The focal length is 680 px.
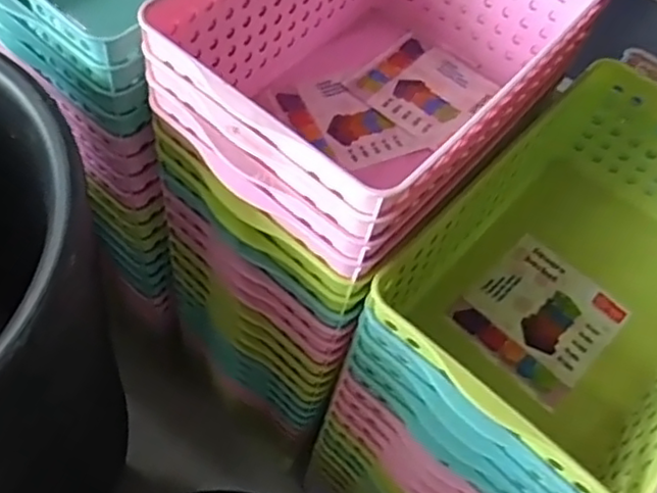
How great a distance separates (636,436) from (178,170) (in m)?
0.318

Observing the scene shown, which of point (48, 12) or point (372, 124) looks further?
point (372, 124)

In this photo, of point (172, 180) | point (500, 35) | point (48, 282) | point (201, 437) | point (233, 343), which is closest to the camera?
point (48, 282)

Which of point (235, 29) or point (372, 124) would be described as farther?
point (372, 124)

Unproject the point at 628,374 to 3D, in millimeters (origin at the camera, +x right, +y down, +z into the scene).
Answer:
(197, 83, 483)

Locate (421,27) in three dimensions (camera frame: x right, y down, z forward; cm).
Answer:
(7.5, -18.0, 55.2)

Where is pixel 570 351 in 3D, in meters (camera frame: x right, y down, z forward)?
(0.161, 0.069, 0.484)

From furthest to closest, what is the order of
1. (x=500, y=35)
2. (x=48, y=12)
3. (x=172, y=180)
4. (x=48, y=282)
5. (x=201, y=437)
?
(x=201, y=437), (x=500, y=35), (x=172, y=180), (x=48, y=12), (x=48, y=282)

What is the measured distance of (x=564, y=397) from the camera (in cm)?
46.7

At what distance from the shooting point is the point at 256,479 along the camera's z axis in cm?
83.5

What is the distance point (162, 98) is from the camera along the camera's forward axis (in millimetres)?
393

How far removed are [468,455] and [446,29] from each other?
321 mm

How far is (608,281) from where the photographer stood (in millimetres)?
593

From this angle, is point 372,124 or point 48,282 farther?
point 372,124

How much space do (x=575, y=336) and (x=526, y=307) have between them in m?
0.036

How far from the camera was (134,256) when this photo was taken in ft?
1.999

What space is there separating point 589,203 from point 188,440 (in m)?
0.533

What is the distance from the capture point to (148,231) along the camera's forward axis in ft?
1.874

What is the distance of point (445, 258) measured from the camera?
1.688 feet

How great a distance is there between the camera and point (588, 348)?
48.8 centimetres

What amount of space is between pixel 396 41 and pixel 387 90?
5.8 cm

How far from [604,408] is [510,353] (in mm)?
65

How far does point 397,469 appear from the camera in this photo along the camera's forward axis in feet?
1.716
